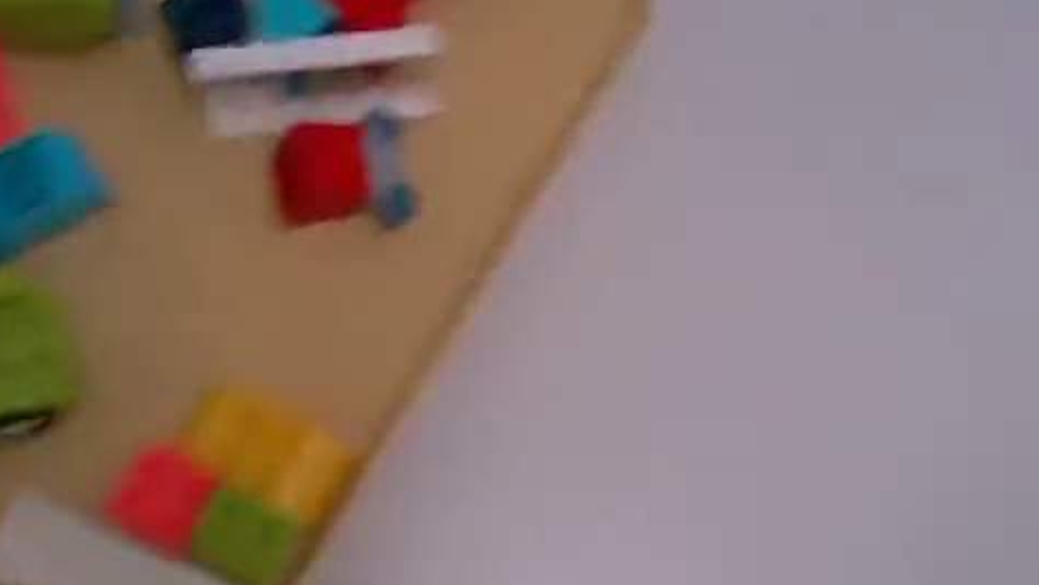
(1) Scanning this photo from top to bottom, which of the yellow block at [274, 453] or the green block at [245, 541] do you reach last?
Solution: the green block
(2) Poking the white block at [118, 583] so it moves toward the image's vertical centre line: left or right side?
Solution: left
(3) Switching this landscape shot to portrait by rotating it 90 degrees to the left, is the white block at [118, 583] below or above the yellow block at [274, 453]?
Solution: below
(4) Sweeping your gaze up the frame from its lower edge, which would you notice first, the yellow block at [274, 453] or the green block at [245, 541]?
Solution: the green block
